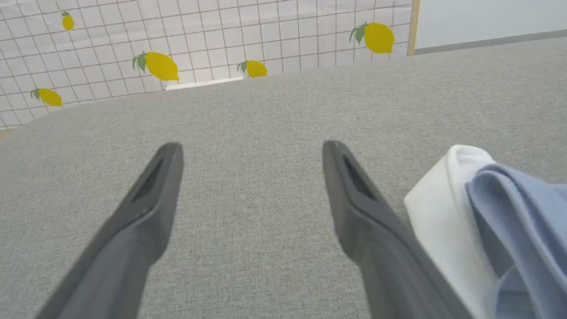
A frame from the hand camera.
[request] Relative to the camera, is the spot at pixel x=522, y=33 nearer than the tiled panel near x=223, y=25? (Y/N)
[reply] N
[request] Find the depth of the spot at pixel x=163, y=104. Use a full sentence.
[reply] From the viewpoint of this photo, the spot at pixel x=163, y=104 is 0.407 m away.
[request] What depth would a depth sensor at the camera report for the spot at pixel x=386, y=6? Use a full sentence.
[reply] In camera coordinates, the spot at pixel x=386, y=6 has a depth of 0.875 m.
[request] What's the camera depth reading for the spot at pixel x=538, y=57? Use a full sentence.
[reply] The distance between the lens and the spot at pixel x=538, y=57 is 0.431 m.
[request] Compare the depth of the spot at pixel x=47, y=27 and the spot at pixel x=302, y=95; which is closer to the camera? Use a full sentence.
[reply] Of the spot at pixel x=302, y=95 and the spot at pixel x=47, y=27, the one nearer the lens is the spot at pixel x=302, y=95.
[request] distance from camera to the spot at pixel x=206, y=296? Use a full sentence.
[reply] From where the picture was taken, the spot at pixel x=206, y=296 is about 0.214 m away.
